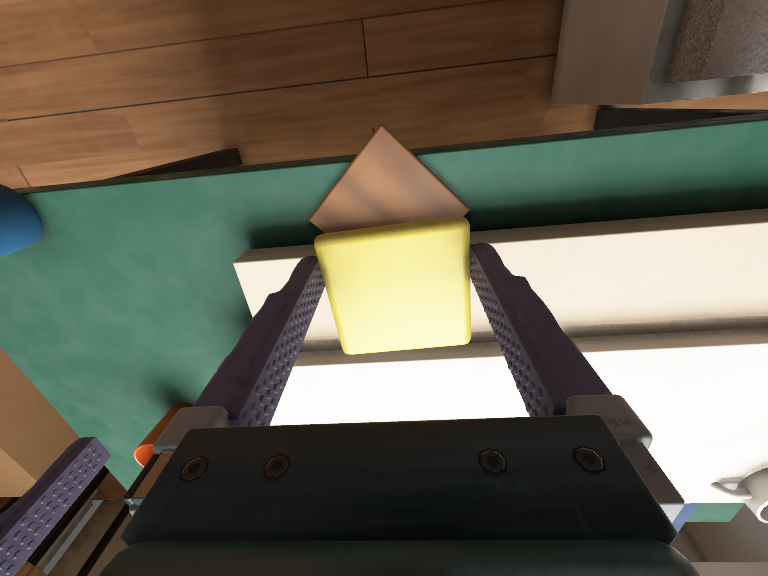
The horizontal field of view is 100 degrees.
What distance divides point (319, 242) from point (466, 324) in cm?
8.9

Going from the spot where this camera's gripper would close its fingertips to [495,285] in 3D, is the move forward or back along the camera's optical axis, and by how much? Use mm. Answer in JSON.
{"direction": "back", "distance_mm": 45}

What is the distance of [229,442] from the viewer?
0.061 metres

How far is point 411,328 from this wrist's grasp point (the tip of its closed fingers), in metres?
0.037

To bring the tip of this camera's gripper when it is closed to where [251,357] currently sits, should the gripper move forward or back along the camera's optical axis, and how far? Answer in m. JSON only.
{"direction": "back", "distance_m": 0.070}

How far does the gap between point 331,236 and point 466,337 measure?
9.2cm

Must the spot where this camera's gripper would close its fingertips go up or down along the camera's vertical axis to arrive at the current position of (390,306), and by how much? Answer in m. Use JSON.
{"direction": "down", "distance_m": 0.022}

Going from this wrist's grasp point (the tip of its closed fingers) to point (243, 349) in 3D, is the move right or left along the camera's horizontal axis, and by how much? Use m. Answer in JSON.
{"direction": "left", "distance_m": 0.051}

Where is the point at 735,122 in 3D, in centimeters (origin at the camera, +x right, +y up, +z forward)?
(31.2, 14.7, 28.4)

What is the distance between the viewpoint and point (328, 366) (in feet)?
1.172

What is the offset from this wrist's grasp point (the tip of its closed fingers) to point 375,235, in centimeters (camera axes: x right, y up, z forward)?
(-1.0, 1.2, -1.6)

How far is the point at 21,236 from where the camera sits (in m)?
0.333

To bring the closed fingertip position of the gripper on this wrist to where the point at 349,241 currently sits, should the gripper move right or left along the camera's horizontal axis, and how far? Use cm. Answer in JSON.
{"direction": "left", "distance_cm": 2.2}

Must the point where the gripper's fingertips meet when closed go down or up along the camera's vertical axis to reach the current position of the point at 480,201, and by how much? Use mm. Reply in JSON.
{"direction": "up", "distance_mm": 76}

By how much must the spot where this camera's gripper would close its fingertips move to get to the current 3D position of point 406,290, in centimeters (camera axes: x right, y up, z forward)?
(0.6, -1.4, -0.3)

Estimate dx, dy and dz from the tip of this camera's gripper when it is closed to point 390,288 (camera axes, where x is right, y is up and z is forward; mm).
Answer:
(-2, -13, -3)

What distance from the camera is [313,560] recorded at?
0.043 meters

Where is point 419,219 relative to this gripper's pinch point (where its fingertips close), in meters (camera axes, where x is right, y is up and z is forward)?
(0.031, 0.058, 0.163)

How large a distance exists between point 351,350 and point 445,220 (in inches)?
3.58

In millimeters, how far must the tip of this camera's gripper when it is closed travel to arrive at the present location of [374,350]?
53
